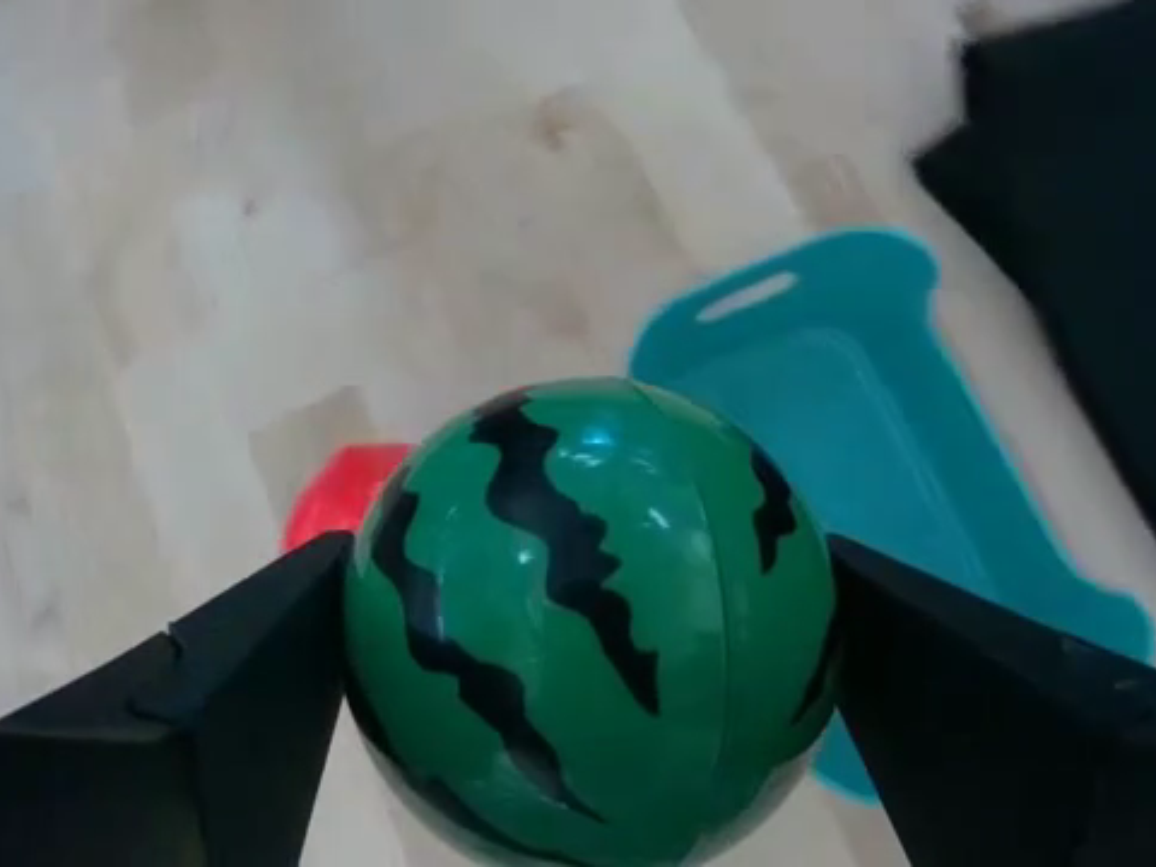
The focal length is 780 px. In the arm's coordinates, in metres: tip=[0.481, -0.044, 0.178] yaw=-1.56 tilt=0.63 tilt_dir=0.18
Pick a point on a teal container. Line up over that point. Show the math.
Teal container: at (798, 345)
Spot straight below the gripper: (596, 577)
Offset right in the picture ≈ 0.071 m
Offset up in the picture ≈ 0.102 m
Picture right, in the arm's axes = (cos(yaw), sin(yaw)) = (cos(-1.56), sin(-1.56)) = (0.011, -1.000)
Picture up, in the arm's axes = (-sin(yaw), cos(yaw)) = (1.000, 0.011)
Move = offset right · picture right + offset up · picture up = 0.071 · (0.011, -1.000) + 0.102 · (1.000, 0.011) = (0.103, -0.070) m
Goal = tip + move = (0.481, -0.044) + (0.103, -0.070) = (0.584, -0.114) m
Length of the move = √(0.103² + (-0.070)²) = 0.125 m
Lined up to begin with (within 0.02 m)? 0.125 ≥ 0.02, so no
